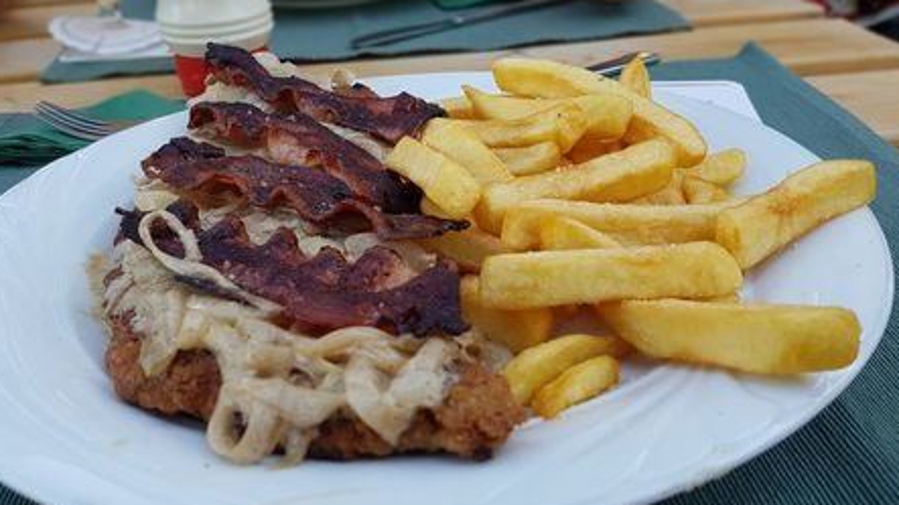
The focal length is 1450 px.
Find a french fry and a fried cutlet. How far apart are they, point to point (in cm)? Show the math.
French fry: pixel (739, 335), depth ≈ 43.3 cm
Fried cutlet: pixel (341, 433), depth ≈ 42.2 cm
Difference in the image plane ≈ 12.1 cm
Depth difference = 43.3 - 42.2 = 1.1 cm
Straight-line distance = √(difference in the image plane² + depth difference²) = √(12.1² + 1.1²) = 12.1 cm
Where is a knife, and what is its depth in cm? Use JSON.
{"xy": [457, 21], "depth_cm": 84.3}
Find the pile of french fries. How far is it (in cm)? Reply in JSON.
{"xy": [617, 234], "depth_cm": 49.5}
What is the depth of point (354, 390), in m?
0.422
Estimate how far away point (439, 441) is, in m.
0.419
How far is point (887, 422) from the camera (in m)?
0.469
